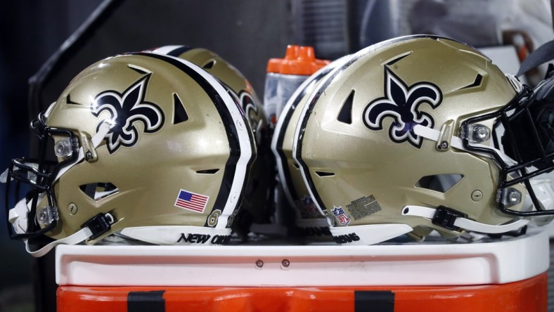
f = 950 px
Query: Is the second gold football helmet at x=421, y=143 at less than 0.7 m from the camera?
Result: Nope
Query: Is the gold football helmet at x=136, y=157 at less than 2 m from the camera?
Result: Yep
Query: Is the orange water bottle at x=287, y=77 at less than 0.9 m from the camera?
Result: Nope
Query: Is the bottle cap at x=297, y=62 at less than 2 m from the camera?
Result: Yep
